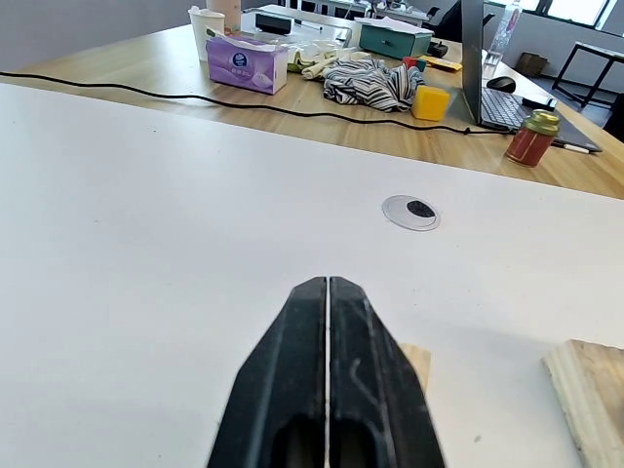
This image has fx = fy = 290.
Q1. At which pixel can you see the tissue pack, and how far away, in cm?
A1. column 246, row 64, 54.2 cm

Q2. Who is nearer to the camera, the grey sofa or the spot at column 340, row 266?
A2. grey sofa not visible

